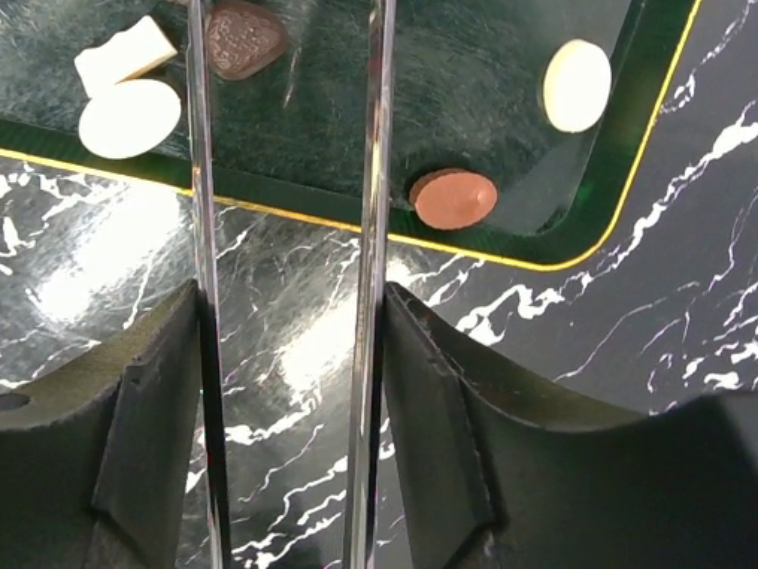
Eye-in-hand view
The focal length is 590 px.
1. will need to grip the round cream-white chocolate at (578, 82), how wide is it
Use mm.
28 millimeters
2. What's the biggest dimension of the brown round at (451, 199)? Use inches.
1.5 inches
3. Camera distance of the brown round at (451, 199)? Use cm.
24.9 centimeters
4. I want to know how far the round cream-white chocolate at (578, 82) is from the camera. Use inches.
9.9 inches
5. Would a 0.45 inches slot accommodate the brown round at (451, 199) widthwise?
No
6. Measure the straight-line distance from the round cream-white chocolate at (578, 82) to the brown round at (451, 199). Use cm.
7.6 centimeters
